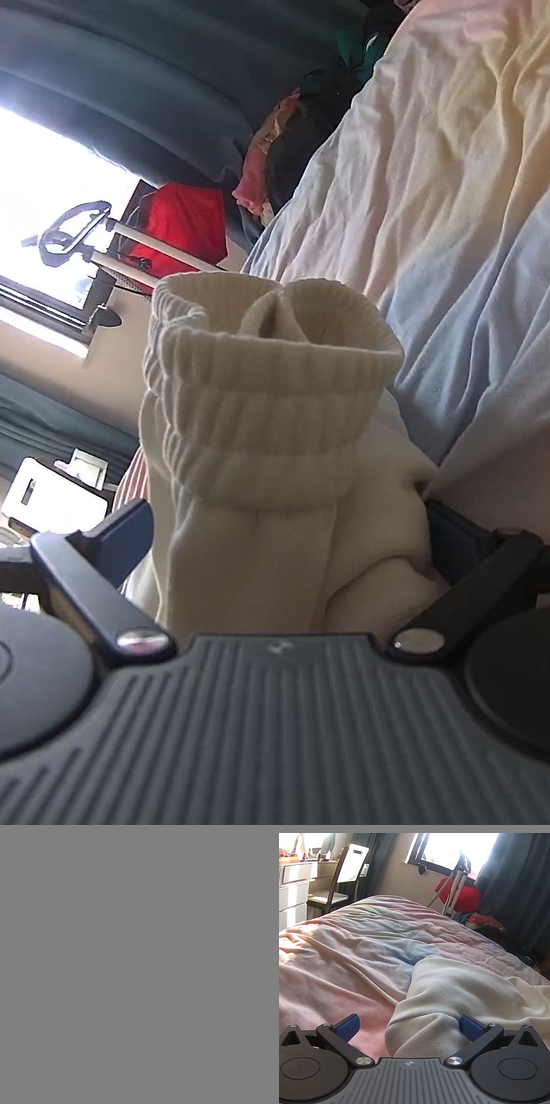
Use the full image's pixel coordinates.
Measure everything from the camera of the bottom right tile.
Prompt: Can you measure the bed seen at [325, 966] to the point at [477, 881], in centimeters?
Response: 158.1 cm

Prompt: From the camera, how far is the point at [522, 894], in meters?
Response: 1.202 m

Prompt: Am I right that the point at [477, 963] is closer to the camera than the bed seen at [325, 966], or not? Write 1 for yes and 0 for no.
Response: 0

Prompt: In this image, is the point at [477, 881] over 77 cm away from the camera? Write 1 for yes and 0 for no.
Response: 1

